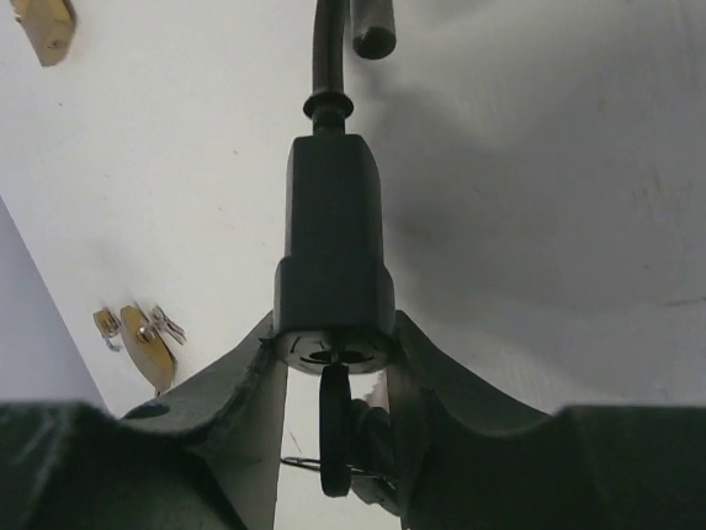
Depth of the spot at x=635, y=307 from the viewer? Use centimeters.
11 cm
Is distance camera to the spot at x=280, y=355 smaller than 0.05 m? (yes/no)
no
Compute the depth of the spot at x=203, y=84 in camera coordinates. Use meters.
0.20 m
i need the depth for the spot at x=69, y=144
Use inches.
14 in
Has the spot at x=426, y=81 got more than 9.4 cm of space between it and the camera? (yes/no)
yes
